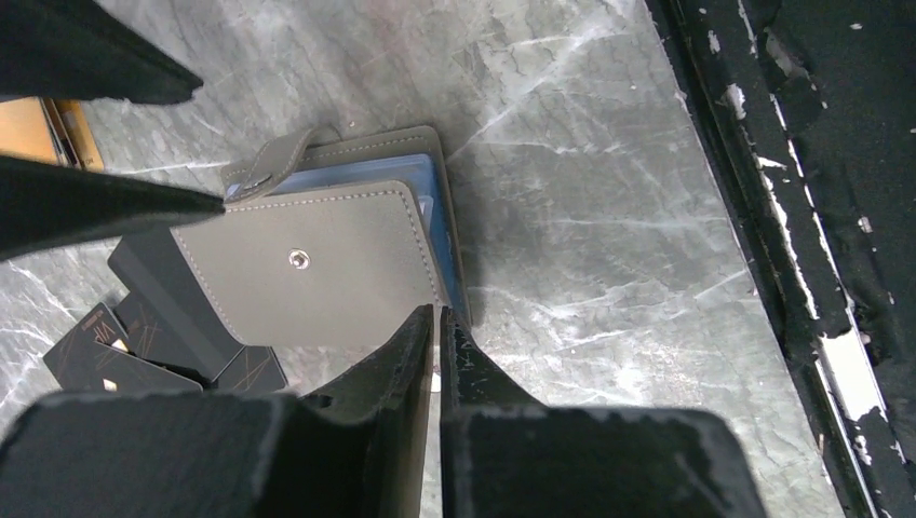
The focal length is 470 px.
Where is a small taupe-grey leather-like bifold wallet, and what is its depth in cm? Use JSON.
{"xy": [313, 263], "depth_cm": 16.6}
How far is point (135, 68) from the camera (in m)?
0.117
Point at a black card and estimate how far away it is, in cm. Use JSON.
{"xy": [90, 367], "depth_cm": 27.2}
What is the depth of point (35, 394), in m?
0.317
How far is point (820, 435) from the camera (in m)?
0.154
